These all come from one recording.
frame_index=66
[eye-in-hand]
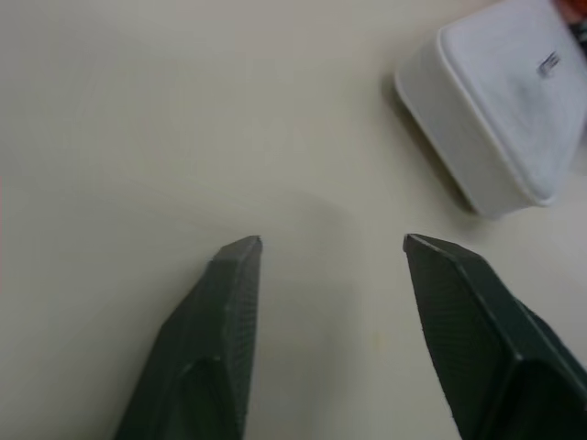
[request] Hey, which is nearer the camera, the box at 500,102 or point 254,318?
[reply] point 254,318
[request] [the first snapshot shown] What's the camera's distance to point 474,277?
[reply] 6.8 centimetres
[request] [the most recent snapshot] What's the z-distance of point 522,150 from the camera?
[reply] 13.6 centimetres
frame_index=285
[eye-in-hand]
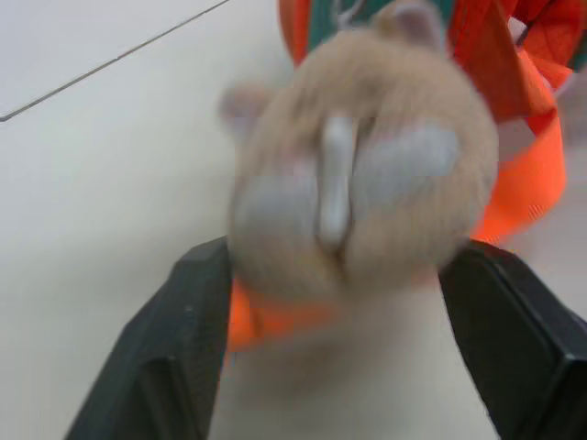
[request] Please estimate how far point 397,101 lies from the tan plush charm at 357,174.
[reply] 1.8 centimetres
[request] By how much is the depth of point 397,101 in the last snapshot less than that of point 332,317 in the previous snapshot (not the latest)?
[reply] 3.0 centimetres
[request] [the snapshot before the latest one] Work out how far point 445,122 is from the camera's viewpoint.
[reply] 14.1 centimetres
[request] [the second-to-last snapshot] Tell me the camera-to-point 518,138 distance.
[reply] 13.7 centimetres
